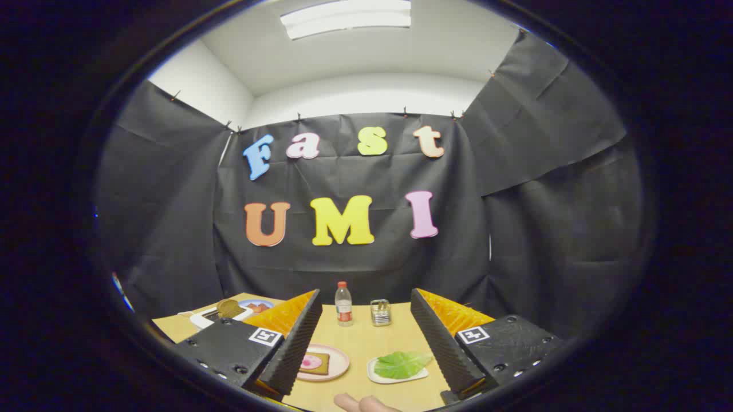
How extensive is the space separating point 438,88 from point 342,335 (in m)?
2.196

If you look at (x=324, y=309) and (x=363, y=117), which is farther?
(x=363, y=117)

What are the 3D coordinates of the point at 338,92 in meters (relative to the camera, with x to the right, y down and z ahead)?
(-0.314, -1.276, 1.385)

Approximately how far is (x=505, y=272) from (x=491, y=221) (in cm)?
35.7

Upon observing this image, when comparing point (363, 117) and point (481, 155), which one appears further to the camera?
point (363, 117)

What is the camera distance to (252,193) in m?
1.001

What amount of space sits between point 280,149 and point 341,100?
0.742 metres

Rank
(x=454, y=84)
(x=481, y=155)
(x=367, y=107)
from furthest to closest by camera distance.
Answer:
(x=454, y=84) → (x=367, y=107) → (x=481, y=155)

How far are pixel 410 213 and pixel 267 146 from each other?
108.2cm

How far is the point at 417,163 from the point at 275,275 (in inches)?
45.14

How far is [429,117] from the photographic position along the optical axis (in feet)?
3.663

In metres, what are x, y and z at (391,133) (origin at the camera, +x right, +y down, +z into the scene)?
(0.129, -0.579, 1.118)

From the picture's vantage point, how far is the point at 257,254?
0.922 meters

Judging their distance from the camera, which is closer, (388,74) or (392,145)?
(392,145)

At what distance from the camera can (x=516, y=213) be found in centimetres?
70.7

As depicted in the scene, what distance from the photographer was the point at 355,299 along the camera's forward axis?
91.4 cm

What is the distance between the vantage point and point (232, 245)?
2.877 feet

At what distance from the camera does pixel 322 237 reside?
992 millimetres

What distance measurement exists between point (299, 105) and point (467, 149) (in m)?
1.531

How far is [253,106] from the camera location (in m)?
1.461

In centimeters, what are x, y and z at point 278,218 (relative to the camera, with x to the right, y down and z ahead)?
(-55.1, 6.4, 99.4)

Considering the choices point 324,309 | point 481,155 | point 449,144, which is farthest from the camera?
point 449,144

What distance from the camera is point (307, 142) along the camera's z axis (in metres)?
1.088
